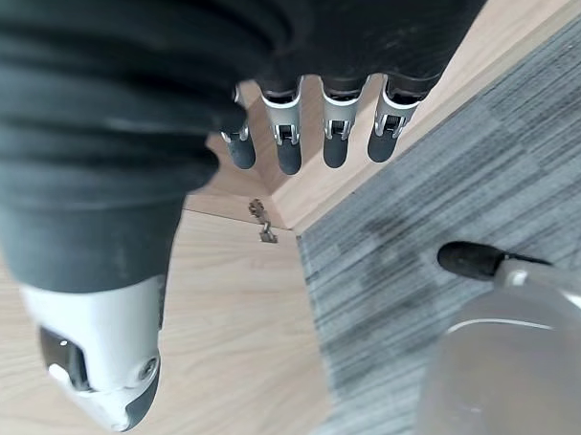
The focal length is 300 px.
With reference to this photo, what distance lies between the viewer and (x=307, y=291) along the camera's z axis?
0.714m

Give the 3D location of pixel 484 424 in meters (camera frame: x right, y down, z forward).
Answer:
(0.101, 0.109, 0.155)

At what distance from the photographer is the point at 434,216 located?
617mm

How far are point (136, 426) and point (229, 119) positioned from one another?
14.98 inches

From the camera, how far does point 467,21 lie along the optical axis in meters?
0.068

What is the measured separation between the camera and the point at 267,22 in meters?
0.053

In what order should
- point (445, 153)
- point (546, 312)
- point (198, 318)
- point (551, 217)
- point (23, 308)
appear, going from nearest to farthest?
1. point (546, 312)
2. point (23, 308)
3. point (198, 318)
4. point (551, 217)
5. point (445, 153)

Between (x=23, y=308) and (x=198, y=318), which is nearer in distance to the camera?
(x=23, y=308)

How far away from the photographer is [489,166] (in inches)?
22.82

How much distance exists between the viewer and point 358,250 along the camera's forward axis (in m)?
0.688

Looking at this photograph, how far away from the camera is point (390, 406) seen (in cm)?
61.2

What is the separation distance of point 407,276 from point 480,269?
5.12 inches

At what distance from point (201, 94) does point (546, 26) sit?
0.702m

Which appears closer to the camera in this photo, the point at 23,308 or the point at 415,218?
the point at 23,308

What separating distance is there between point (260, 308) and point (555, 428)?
1.473 ft

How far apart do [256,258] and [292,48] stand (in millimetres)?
545

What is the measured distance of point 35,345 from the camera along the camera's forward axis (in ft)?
0.874

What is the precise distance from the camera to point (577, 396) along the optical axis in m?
0.153

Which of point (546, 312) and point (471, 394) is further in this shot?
point (546, 312)

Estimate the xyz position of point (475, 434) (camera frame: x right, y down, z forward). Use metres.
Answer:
(0.095, 0.112, 0.153)

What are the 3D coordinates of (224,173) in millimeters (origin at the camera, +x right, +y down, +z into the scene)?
(-136, -90, 616)

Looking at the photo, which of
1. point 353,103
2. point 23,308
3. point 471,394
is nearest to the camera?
point 353,103

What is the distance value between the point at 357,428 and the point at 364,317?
0.239 m
